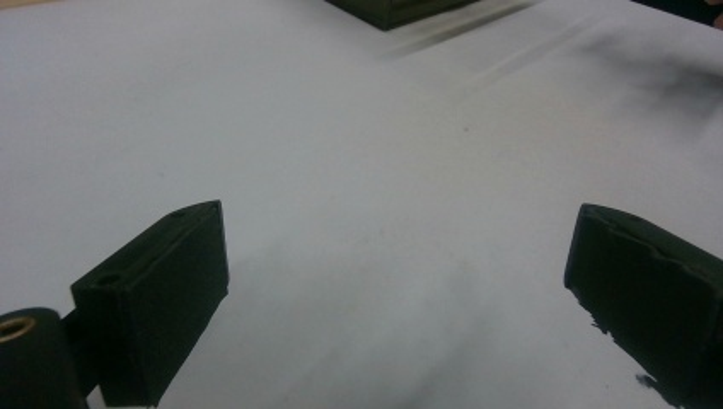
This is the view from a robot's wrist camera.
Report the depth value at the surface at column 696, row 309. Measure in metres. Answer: 0.061 m
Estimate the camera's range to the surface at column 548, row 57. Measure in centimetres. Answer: 33.3 cm
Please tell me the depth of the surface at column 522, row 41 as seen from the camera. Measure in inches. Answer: 13.8 in
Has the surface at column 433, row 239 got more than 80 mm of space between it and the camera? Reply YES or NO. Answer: YES
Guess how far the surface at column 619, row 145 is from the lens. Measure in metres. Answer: 0.251 m
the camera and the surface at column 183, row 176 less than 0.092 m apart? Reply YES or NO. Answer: NO
